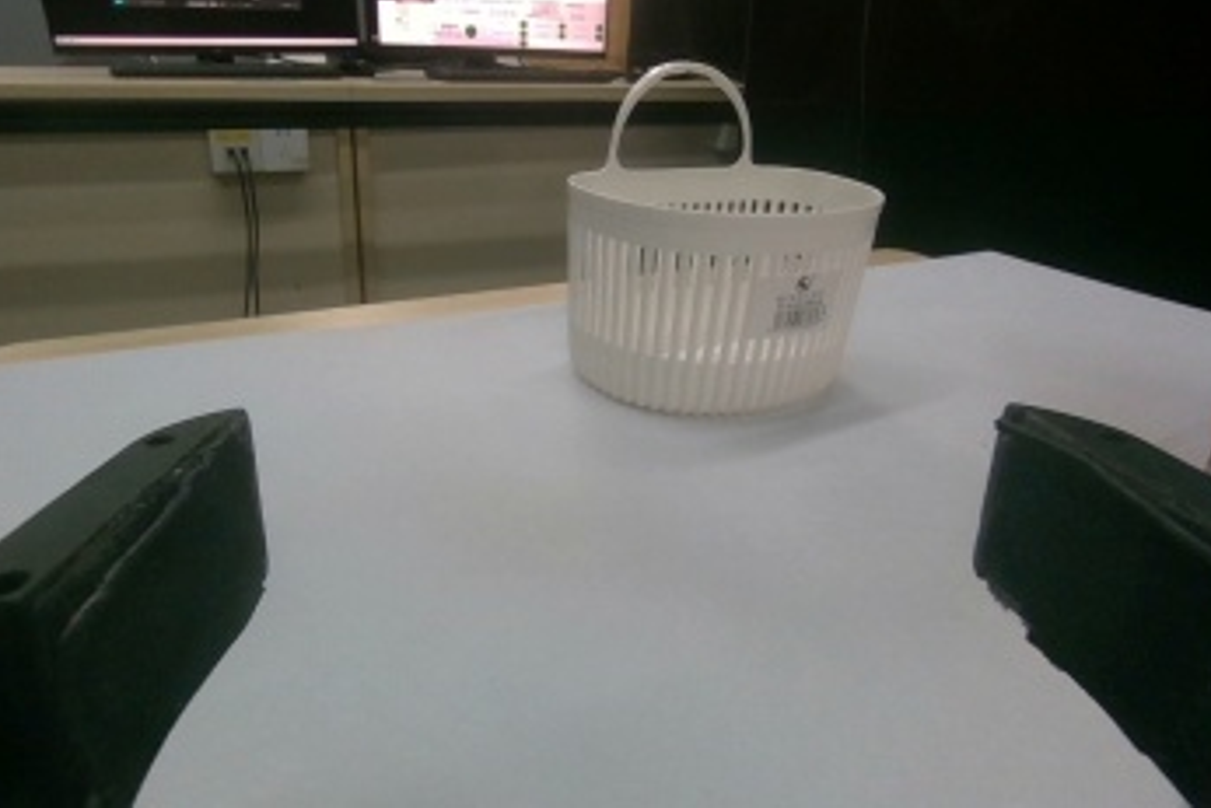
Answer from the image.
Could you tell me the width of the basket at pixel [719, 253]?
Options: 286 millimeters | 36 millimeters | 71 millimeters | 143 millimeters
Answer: 143 millimeters
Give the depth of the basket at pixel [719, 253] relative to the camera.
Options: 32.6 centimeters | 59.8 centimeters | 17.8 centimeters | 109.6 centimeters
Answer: 32.6 centimeters
